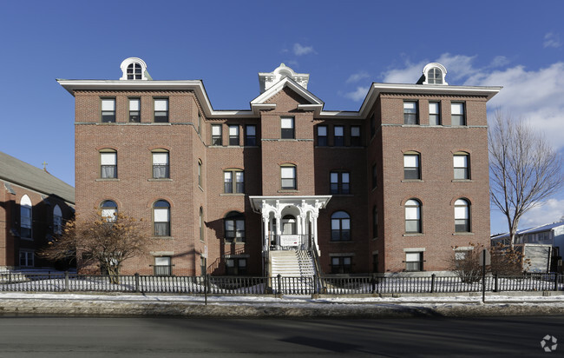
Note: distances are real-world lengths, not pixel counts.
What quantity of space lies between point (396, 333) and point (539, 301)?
10.8 metres

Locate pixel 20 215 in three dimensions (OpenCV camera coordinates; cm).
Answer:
(-2037, 287, 3650)

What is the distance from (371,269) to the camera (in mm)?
32031

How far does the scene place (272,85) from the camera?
3200 centimetres

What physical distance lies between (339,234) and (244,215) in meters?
6.83

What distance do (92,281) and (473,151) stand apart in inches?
933

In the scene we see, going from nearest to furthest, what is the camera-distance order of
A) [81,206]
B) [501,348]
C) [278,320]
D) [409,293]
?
1. [501,348]
2. [278,320]
3. [409,293]
4. [81,206]

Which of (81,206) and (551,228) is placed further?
(551,228)

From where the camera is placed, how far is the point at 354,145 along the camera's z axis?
1339 inches

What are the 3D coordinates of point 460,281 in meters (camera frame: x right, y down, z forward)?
(9.51, 5.48, 25.00)

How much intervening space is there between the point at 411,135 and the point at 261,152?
1004 centimetres

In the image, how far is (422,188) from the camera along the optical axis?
2962 cm

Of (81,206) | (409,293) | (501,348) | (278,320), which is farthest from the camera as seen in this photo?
(81,206)

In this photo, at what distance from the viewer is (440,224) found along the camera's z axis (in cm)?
2939

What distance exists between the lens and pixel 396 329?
13297 mm

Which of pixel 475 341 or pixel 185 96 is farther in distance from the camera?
pixel 185 96

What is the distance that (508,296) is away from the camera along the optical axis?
71.8ft

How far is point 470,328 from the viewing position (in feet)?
44.6

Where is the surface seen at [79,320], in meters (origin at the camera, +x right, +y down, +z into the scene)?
(-6.56, 4.56, 15.17)

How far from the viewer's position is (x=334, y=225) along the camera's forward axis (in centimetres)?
3306

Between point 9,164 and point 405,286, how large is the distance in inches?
1395

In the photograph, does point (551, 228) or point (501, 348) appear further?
point (551, 228)

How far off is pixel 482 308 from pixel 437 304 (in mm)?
1796
